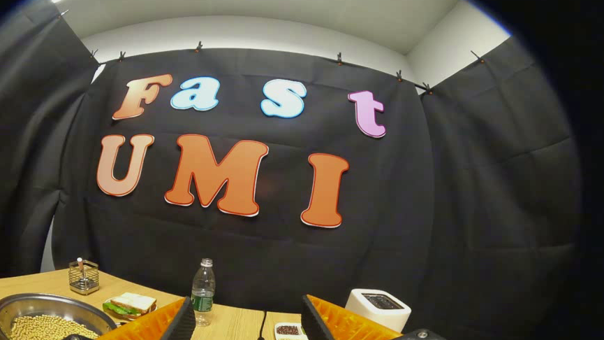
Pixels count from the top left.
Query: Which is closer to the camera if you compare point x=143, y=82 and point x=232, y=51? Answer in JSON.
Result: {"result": "point x=143, y=82"}
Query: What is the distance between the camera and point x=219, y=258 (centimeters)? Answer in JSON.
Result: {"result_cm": 66}
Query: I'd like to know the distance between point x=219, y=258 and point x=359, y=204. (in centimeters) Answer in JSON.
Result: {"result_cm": 54}
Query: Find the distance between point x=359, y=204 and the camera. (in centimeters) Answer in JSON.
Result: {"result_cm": 79}
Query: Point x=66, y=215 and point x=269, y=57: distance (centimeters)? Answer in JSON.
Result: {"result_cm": 126}
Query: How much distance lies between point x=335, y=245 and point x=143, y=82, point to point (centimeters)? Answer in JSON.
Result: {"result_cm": 112}
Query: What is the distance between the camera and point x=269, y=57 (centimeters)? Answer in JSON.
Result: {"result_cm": 92}
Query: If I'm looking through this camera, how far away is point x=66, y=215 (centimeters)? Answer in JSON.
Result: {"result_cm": 55}
